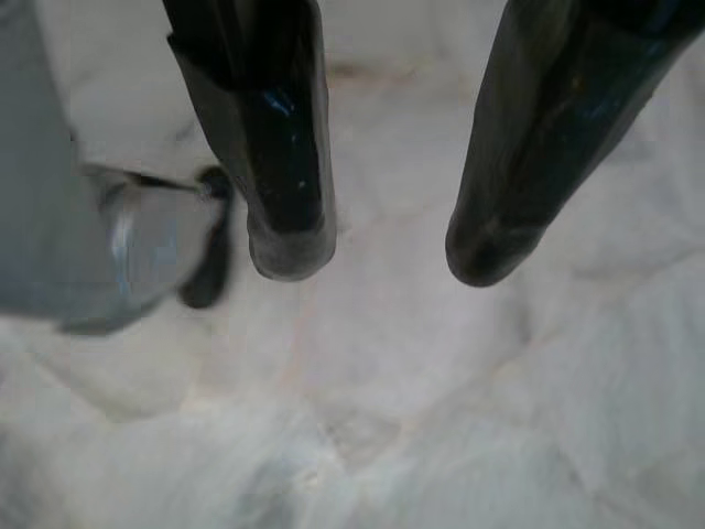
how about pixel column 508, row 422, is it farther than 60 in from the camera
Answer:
no
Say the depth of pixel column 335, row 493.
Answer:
approximately 0.602 m
